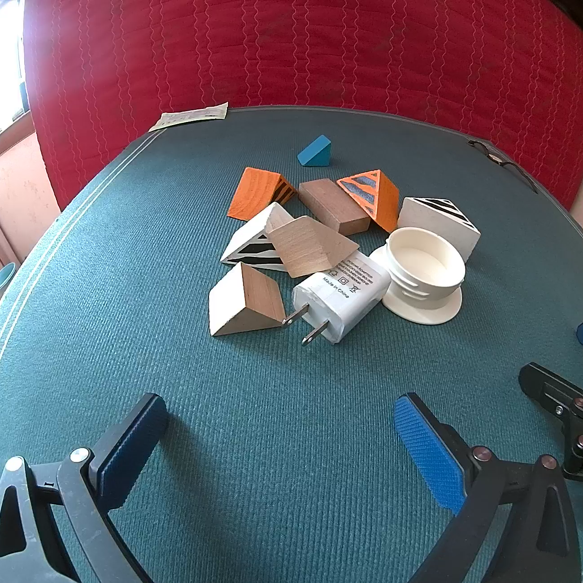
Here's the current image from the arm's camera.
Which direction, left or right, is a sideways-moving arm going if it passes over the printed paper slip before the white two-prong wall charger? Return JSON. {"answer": "right"}
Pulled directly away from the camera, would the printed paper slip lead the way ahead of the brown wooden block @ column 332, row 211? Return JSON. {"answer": "yes"}
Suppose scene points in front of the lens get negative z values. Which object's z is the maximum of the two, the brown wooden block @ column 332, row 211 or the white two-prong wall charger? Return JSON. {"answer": "the white two-prong wall charger"}
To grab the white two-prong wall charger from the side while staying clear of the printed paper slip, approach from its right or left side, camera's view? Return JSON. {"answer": "right"}
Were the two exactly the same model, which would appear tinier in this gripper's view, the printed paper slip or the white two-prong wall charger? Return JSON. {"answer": "the printed paper slip"}
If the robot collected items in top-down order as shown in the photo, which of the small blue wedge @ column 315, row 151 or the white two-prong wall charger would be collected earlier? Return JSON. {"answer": "the small blue wedge"}
